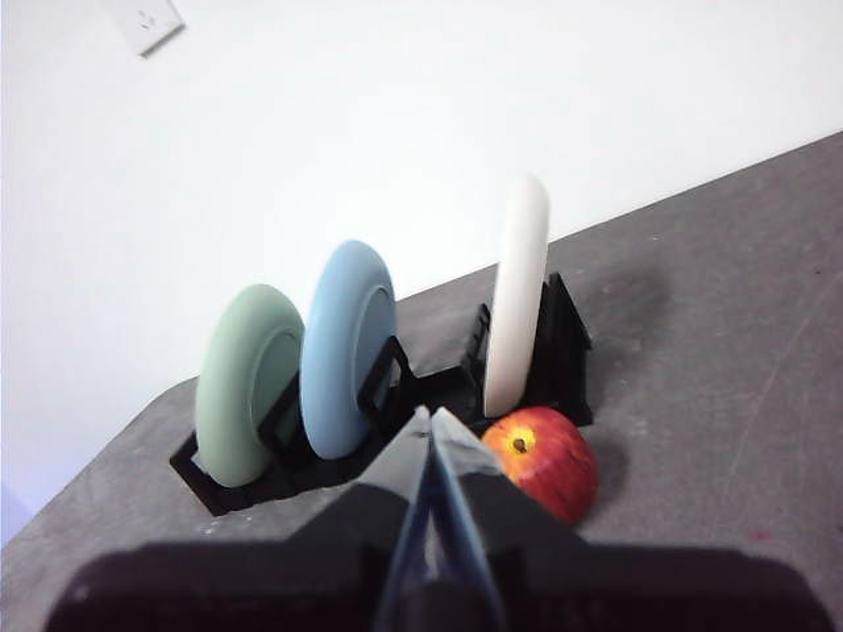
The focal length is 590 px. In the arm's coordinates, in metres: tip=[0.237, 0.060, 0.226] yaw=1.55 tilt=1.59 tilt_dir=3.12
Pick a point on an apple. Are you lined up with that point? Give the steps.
Apple: pixel (545, 457)
Going straight down, the gripper lands: below the picture
Gap right in the picture ~ 0.007 m
Gap up in the picture ~ 0.185 m
Picture right, in the arm's axes = (cos(yaw), sin(yaw)) = (cos(1.55), sin(1.55)) = (0.021, 1.000)
Picture up, in the arm's axes = (-sin(yaw), cos(yaw)) = (-1.000, 0.021)
Move = gap right * picture right + gap up * picture up = 0.007 * (0.021, 1.000) + 0.185 * (-1.000, 0.021) = (-0.185, 0.011) m
Target = tip + move = (0.237, 0.060) + (-0.185, 0.011) = (0.052, 0.071) m
Distance to move = sqrt((-0.185)**2 + 0.011**2) = 0.185 m
Lined up (within 0.02 m)? 0.185 >= 0.02, so no
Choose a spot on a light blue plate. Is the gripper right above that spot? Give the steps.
Light blue plate: pixel (352, 310)
Going straight down, the gripper lands: below the picture
Gap right in the picture ~ -0.093 m
Gap up in the picture ~ 0.319 m
Picture right, in the arm's axes = (cos(yaw), sin(yaw)) = (cos(1.55), sin(1.55)) = (0.021, 1.000)
Picture up, in the arm's axes = (-sin(yaw), cos(yaw)) = (-1.000, 0.021)
Move = gap right * picture right + gap up * picture up = -0.093 * (0.021, 1.000) + 0.319 * (-1.000, 0.021) = (-0.321, -0.086) m
Target = tip + move = (0.237, 0.060) + (-0.321, -0.086) = (-0.084, -0.026) m
Distance to move = sqrt((-0.321)**2 + (-0.086)**2) = 0.332 m
Lined up (within 0.02 m)? 0.332 >= 0.02, so no
